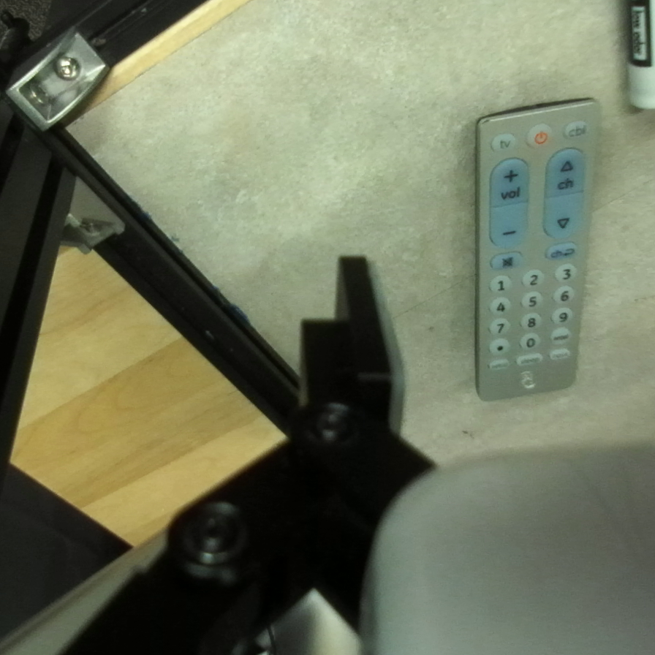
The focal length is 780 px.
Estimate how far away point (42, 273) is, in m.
0.244
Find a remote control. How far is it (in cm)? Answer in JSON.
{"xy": [535, 139], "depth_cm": 30.8}
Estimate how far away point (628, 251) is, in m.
0.372
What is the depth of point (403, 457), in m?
0.101
